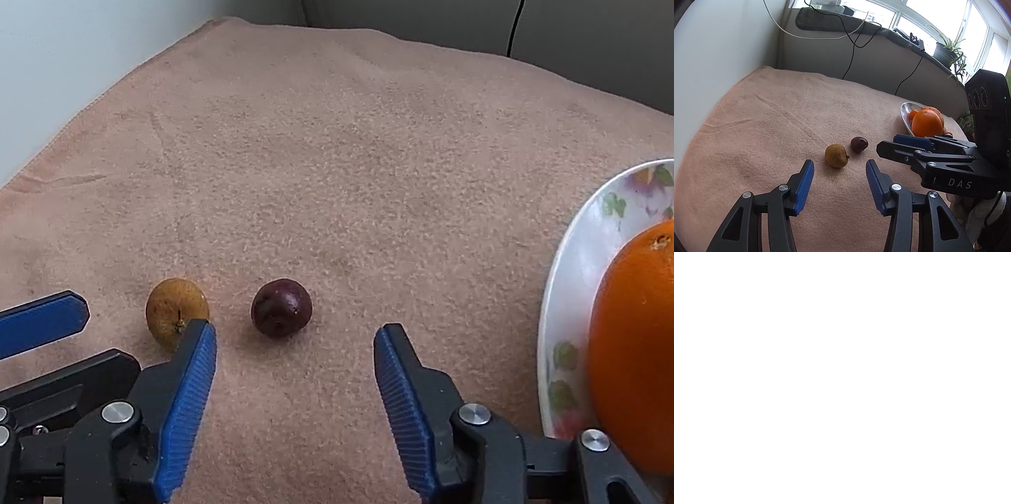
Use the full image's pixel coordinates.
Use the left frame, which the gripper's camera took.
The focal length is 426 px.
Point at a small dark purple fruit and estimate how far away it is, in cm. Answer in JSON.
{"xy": [281, 307], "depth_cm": 15.7}
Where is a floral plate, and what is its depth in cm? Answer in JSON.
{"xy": [563, 266], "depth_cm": 11.9}
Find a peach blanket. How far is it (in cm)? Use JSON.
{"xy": [356, 149], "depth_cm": 22.3}
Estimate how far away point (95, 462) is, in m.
0.06
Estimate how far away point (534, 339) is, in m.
0.13
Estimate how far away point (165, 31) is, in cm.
35.6
